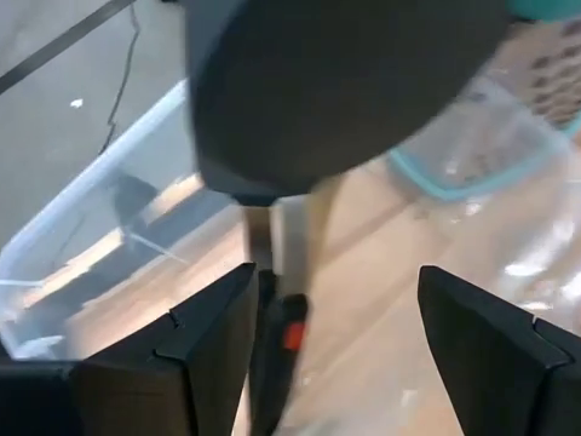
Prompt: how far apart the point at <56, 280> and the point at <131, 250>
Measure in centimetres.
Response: 6.5 cm.

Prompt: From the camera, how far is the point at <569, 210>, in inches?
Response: 11.8 in.

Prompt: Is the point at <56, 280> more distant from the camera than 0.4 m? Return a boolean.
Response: False

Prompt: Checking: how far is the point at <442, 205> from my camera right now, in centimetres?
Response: 31.9 cm.

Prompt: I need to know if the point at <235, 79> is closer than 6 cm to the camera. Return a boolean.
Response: False

